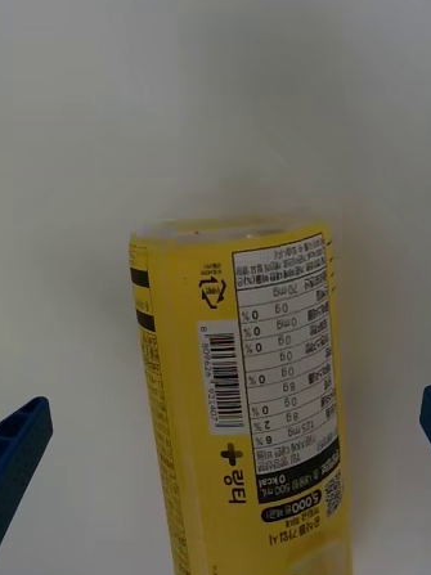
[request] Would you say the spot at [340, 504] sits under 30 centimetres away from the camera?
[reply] yes
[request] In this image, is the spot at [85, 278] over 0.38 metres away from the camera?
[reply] no
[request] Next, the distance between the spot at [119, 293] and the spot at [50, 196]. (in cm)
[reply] That's roughly 5.4 centimetres.
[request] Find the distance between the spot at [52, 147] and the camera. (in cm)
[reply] Its depth is about 22.1 centimetres.
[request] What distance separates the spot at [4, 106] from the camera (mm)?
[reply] It's 227 millimetres away.
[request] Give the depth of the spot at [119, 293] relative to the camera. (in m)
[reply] Close to 0.225 metres.
